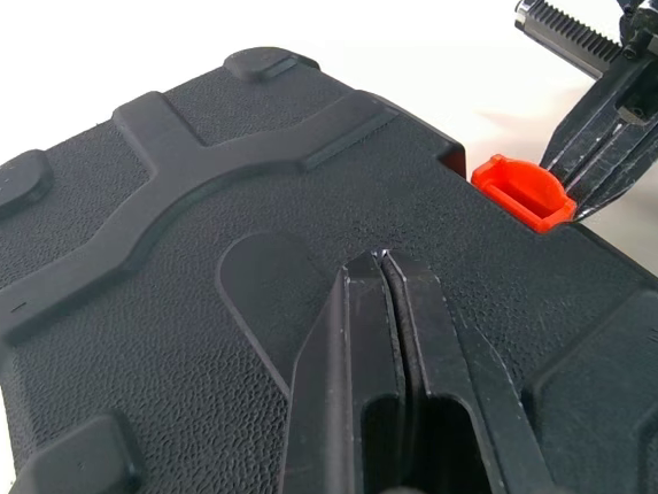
[request] What's the distance to the spot at (162, 248) from the camera position? [centimeters]
[reply] 12.2 cm.
[request] What's the distance to the spot at (69, 299) from the camera position? [centimeters]
[reply] 11.3 cm.
[request] What's the distance to the spot at (182, 123) from the camera position? [centimeters]
[reply] 15.9 cm.
